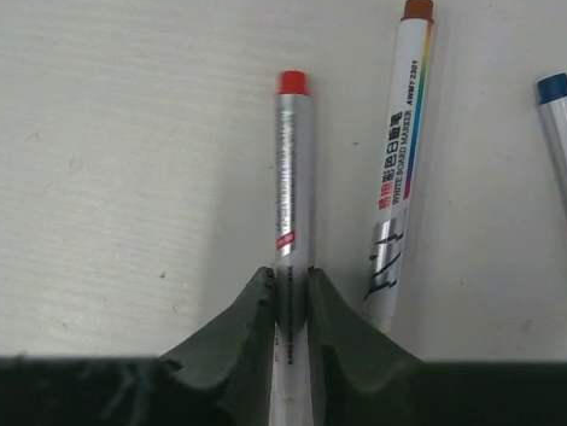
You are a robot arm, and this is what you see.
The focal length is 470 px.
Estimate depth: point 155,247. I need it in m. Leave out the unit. 0.152
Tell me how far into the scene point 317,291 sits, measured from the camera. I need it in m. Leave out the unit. 0.119
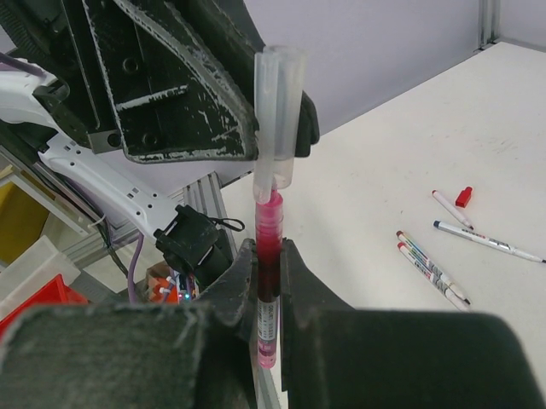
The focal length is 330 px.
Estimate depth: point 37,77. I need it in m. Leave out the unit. 0.321
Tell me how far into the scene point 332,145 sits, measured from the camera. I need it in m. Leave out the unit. 0.705
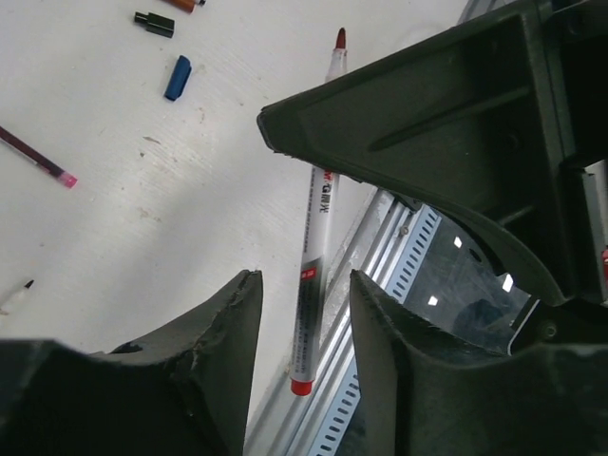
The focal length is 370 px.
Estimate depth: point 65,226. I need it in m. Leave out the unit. 0.308
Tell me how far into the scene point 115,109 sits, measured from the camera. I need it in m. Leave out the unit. 0.326
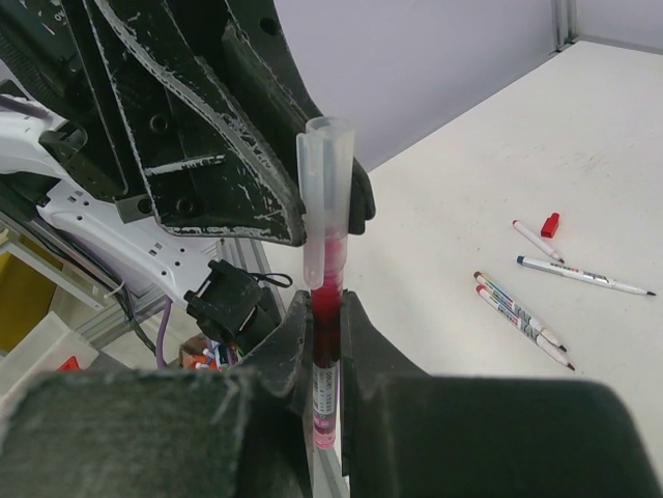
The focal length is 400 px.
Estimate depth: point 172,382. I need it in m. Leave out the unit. 0.034
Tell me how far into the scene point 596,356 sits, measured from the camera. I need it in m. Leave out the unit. 0.382
